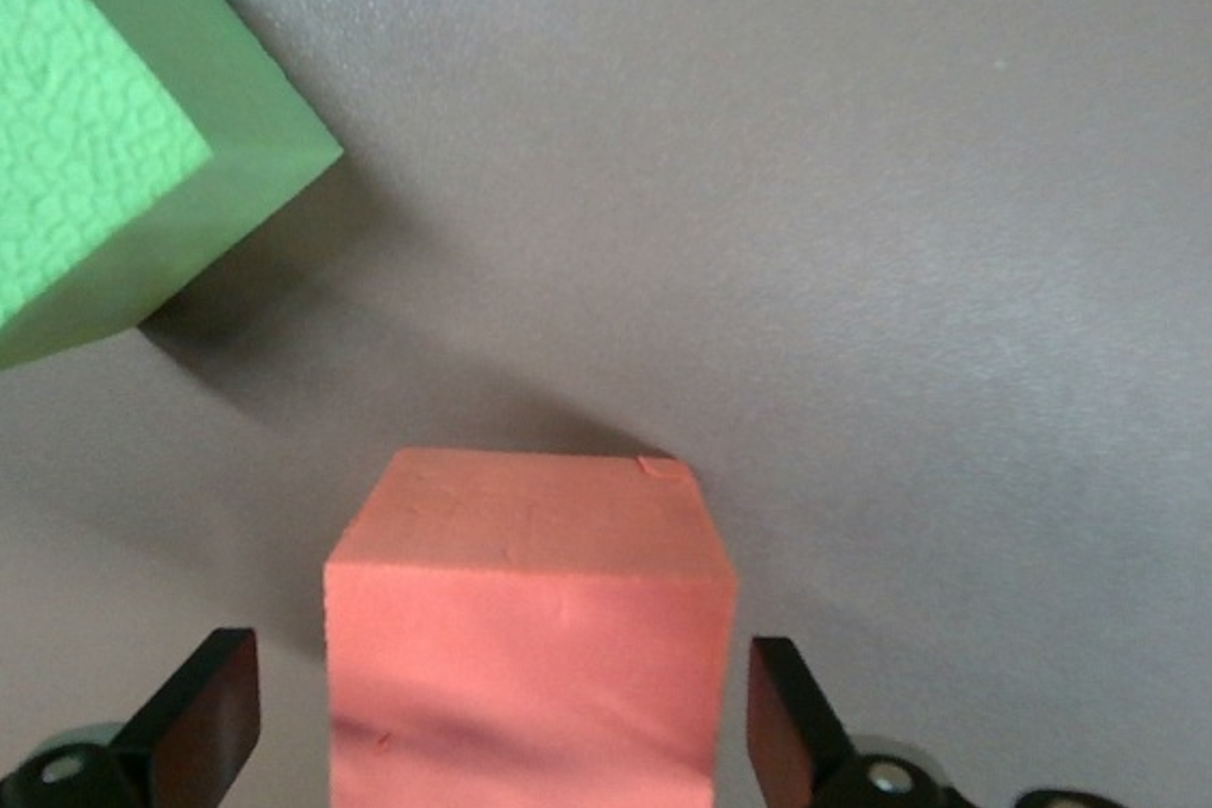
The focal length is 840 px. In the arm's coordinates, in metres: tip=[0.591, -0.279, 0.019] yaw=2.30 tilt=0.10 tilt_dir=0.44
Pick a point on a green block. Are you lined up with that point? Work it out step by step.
Green block: at (80, 127)
Spot straight below the gripper: (504, 678)
Gap right in the picture: about -0.051 m
Gap up in the picture: about 0.103 m
Picture right, in the arm's axes = (cos(yaw), sin(yaw)) = (cos(2.30), sin(2.30)) = (-0.666, 0.746)
Picture up, in the arm's axes = (-sin(yaw), cos(yaw)) = (-0.746, -0.666)
Move = gap right * picture right + gap up * picture up = -0.051 * (-0.666, 0.746) + 0.103 * (-0.746, -0.666) = (-0.043, -0.107) m
Goal = tip + move = (0.591, -0.279) + (-0.043, -0.107) = (0.548, -0.386) m
Distance to move = sqrt((-0.043)^2 + (-0.107)^2) = 0.115 m
Lined up (within 0.02 m)? 0.115 >= 0.02, so no
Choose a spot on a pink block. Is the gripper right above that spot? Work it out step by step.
Pink block: at (529, 607)
Spot straight below the gripper: (504, 678)
Gap right in the picture: about 0.008 m
Gap up in the picture: about 0.033 m
Picture right, in the arm's axes = (cos(yaw), sin(yaw)) = (cos(2.30), sin(2.30)) = (-0.666, 0.746)
Picture up, in the arm's axes = (-sin(yaw), cos(yaw)) = (-0.746, -0.666)
Move = gap right * picture right + gap up * picture up = 0.008 * (-0.666, 0.746) + 0.033 * (-0.746, -0.666) = (-0.030, -0.016) m
Goal = tip + move = (0.591, -0.279) + (-0.030, -0.016) = (0.561, -0.295) m
Distance to move = sqrt((-0.030)^2 + (-0.016)^2) = 0.034 m
Lined up (within 0.02 m)? 0.034 >= 0.02, so no
